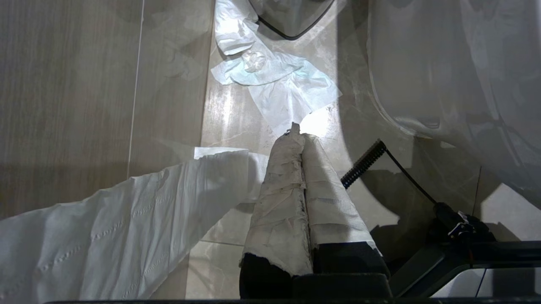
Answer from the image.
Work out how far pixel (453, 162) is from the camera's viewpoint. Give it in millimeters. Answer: about 615 millimeters
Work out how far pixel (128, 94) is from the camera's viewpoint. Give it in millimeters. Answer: about 312 millimeters
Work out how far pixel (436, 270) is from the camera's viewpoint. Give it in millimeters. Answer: about 382 millimeters
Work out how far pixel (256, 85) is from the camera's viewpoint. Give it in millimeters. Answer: about 599 millimeters
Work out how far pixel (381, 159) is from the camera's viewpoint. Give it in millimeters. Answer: about 612 millimeters
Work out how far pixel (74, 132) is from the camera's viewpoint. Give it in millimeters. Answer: about 238 millimeters
